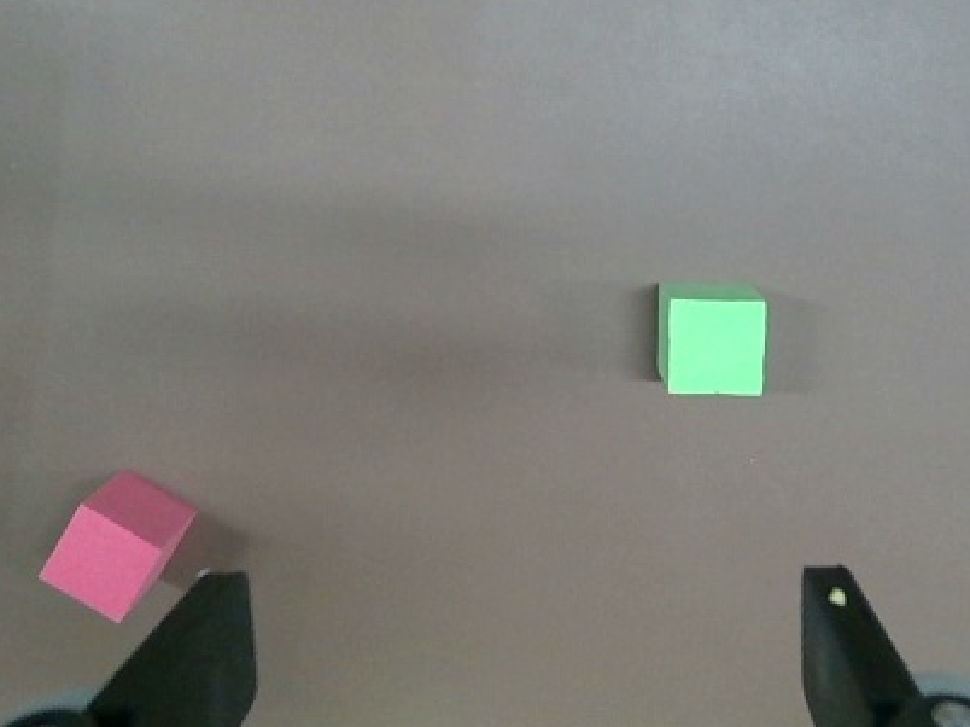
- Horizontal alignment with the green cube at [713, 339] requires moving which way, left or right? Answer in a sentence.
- Aligning the TCP with the green cube at [713, 339] requires a shift to the right.
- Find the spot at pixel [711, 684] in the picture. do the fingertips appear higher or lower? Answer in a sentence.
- In the picture, the fingertips appear higher than the spot at pixel [711, 684].
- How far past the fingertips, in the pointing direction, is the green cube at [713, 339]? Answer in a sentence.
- The forward offset of the green cube at [713, 339] from the gripper's fingertips along the approach axis is 402 millimeters.
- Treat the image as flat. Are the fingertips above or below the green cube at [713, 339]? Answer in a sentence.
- In the image, the fingertips are below the green cube at [713, 339].
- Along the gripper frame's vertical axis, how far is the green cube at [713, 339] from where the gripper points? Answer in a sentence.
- The gripper's vertical error to the green cube at [713, 339], expressed in its own frame, is 47 millimeters down.
